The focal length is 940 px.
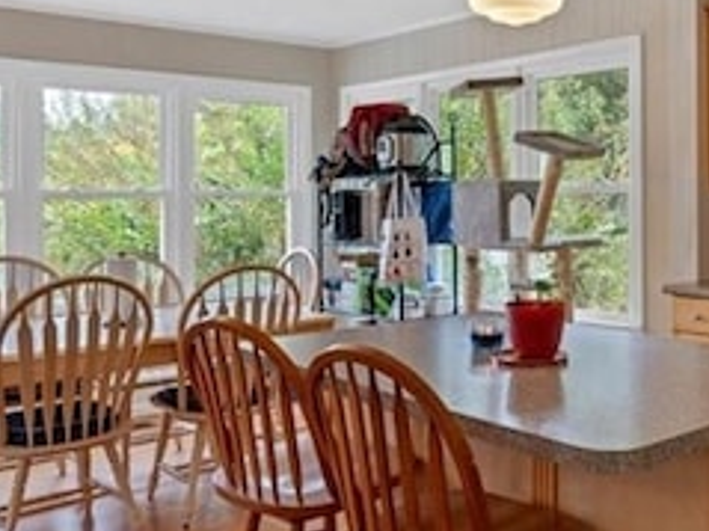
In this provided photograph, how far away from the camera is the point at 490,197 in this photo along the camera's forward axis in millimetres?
2490

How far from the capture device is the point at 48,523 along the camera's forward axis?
404 centimetres

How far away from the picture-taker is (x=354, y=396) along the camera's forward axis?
66.2 inches

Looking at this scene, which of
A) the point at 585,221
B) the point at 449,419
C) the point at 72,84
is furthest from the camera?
the point at 72,84

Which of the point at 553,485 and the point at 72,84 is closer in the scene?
the point at 553,485

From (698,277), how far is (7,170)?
3.67 m

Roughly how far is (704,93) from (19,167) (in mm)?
3626

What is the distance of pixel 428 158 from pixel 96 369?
221cm

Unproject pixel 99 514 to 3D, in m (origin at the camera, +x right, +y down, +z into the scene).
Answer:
(-0.99, 1.00, 4.12)

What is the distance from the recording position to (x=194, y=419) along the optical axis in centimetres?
375

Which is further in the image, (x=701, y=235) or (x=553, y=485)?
(x=701, y=235)

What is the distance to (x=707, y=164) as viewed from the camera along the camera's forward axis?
155 inches

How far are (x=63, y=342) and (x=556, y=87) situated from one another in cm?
264

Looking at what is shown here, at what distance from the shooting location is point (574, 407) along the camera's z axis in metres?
1.77

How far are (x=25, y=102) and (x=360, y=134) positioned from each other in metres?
1.81

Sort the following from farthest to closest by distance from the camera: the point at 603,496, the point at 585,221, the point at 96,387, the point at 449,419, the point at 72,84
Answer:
the point at 72,84, the point at 585,221, the point at 96,387, the point at 603,496, the point at 449,419

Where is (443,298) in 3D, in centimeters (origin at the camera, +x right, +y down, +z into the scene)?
(54, 19, 547)

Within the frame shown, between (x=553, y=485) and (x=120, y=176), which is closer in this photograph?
(x=553, y=485)

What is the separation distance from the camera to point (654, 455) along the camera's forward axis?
1.46m

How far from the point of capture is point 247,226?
6252 millimetres

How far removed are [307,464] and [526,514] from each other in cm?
91

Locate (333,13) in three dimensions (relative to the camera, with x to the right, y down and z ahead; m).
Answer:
(-0.09, -1.45, 5.44)

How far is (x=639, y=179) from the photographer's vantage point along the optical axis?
14.0 ft
